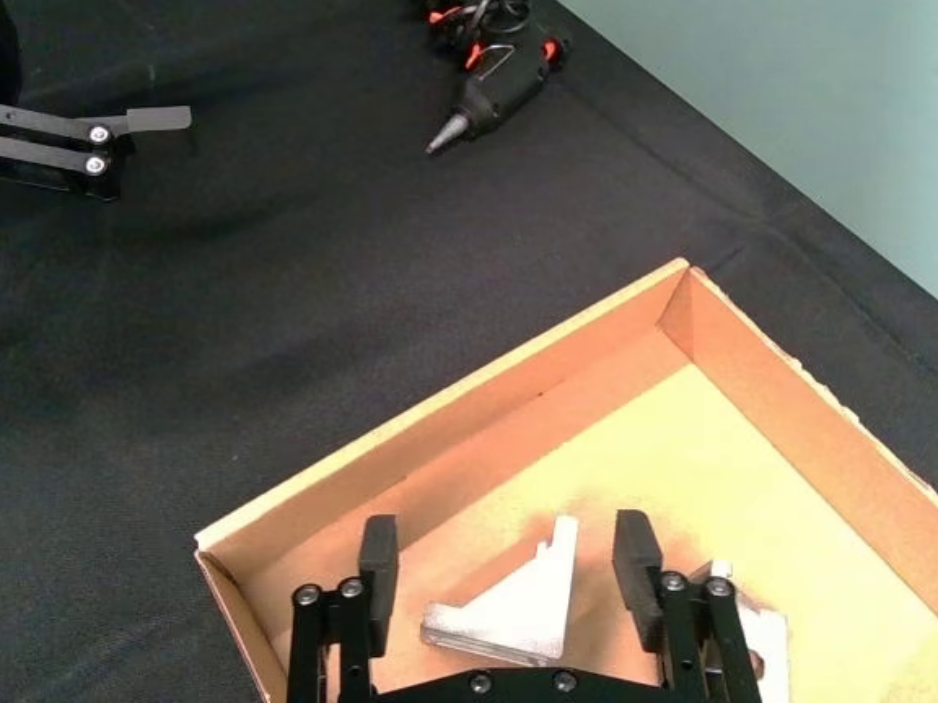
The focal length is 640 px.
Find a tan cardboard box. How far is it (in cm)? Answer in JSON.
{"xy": [657, 406], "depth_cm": 25.8}
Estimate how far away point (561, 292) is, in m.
0.288
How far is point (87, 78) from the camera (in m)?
0.334
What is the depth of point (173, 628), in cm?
19.9
